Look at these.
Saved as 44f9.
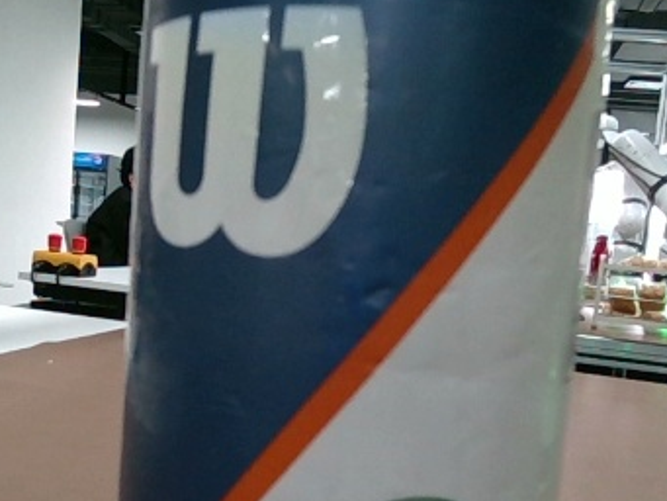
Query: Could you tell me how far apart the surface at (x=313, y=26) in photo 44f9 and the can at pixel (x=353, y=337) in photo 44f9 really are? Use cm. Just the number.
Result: 3.6
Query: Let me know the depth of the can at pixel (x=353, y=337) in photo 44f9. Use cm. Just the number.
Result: 9.0
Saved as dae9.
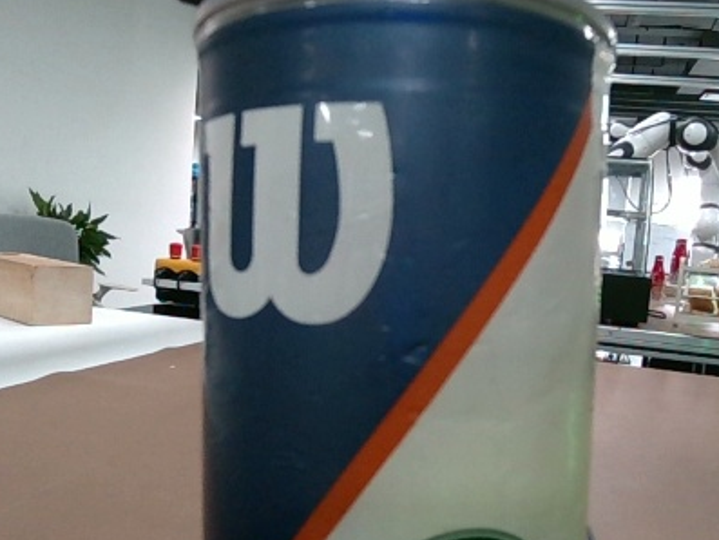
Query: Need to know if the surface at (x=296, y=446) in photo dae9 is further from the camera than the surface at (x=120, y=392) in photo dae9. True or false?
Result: false
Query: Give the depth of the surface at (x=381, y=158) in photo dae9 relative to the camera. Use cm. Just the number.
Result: 9.1
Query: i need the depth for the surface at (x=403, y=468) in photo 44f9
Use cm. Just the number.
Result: 9.2
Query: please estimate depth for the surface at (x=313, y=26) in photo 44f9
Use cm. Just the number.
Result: 8.8
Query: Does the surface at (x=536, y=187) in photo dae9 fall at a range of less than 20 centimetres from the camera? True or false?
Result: true
